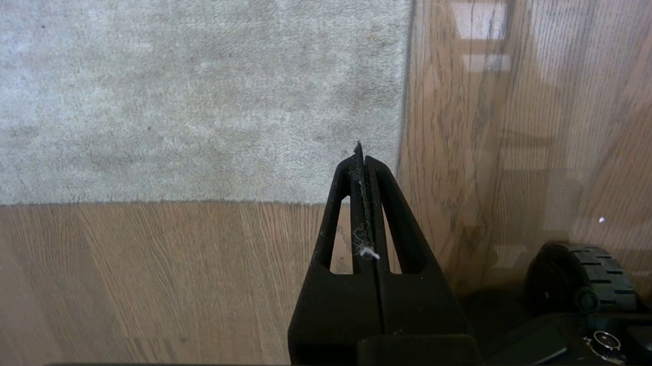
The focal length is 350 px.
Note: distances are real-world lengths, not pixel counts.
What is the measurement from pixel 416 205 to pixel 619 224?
30.9cm

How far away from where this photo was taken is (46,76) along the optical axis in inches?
17.79

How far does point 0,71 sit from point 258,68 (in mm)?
338

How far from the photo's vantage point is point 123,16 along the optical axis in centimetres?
41.5

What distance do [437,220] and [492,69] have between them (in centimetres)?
22.2

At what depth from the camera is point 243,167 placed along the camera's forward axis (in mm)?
480

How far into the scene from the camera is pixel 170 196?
1.672 ft

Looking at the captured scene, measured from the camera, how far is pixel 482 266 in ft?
1.802

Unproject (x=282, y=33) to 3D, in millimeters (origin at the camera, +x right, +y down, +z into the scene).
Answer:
(-51, -178, 412)

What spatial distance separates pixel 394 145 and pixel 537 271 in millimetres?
298

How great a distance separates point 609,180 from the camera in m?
0.481

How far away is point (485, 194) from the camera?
1.634ft

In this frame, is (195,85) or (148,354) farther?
(148,354)

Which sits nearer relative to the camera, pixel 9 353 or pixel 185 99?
pixel 185 99

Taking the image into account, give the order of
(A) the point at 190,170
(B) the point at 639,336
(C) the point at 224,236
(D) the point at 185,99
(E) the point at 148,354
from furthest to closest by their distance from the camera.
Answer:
(E) the point at 148,354
(C) the point at 224,236
(A) the point at 190,170
(D) the point at 185,99
(B) the point at 639,336

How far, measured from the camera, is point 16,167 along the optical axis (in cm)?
51.7

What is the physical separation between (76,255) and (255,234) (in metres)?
0.322

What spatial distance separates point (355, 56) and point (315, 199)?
192mm

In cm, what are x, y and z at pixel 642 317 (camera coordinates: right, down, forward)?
(34.3, 14.7, 36.5)

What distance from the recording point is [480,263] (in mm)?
547

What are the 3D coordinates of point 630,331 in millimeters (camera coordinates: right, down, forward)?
(311, 152, 344)

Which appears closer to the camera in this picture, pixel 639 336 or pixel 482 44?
pixel 639 336

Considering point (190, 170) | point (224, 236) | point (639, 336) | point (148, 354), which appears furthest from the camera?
point (148, 354)
